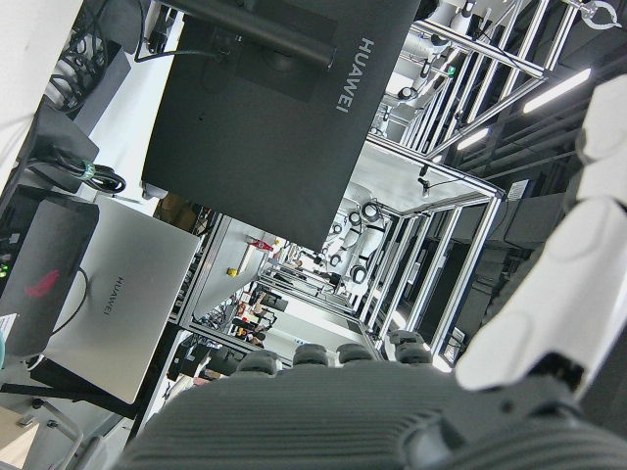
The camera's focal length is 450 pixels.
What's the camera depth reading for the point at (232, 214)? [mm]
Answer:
716 mm
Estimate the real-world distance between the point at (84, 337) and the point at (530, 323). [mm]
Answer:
878 mm
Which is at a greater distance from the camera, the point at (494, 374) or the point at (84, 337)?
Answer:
the point at (84, 337)
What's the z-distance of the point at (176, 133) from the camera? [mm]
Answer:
708 mm
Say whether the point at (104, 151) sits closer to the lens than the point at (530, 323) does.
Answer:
no
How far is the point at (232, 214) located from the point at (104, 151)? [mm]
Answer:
288 mm
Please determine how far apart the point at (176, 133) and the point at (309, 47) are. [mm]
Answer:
253 mm
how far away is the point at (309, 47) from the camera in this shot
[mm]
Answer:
591 mm
